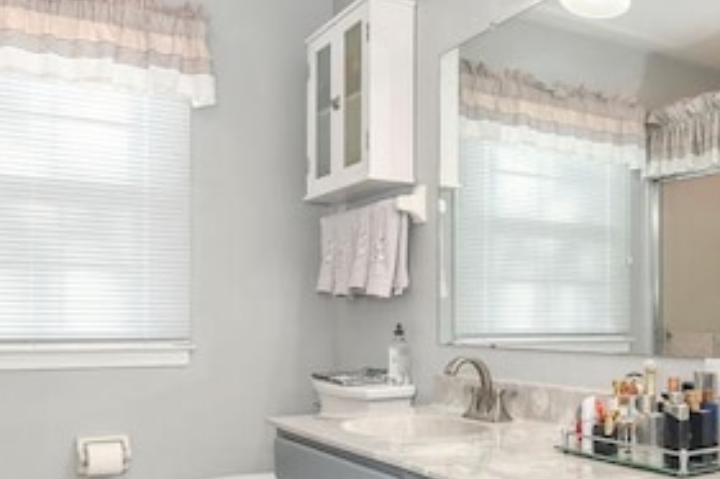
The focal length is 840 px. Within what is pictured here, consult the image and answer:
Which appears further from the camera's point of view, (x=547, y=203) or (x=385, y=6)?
(x=385, y=6)

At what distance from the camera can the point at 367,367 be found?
3.20m

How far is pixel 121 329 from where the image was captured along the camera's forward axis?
10.5 feet

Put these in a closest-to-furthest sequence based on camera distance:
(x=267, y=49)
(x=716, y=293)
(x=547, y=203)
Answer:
1. (x=716, y=293)
2. (x=547, y=203)
3. (x=267, y=49)

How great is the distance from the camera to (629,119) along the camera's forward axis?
197cm

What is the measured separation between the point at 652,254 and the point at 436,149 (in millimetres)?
1024

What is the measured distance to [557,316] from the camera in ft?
7.32

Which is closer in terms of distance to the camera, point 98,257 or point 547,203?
point 547,203

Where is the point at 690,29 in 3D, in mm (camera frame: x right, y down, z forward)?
(732, -464, 1818)

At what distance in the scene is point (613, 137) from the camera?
202cm

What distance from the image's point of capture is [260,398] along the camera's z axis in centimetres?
341

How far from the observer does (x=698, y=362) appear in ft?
5.69

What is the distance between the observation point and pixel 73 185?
3.20m

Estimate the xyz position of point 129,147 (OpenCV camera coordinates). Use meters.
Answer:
(-0.82, -0.32, 3.29)

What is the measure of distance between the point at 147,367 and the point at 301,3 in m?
1.59

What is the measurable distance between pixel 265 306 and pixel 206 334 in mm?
257

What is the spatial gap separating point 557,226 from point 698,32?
25.0 inches

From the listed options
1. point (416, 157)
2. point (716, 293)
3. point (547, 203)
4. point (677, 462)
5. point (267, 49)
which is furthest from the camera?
point (267, 49)

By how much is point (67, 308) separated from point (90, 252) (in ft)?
0.71

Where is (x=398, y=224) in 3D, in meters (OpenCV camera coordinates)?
(0.14, -0.05, 2.88)

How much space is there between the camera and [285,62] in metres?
3.57

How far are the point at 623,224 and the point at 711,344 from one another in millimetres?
395

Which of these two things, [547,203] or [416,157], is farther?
[416,157]
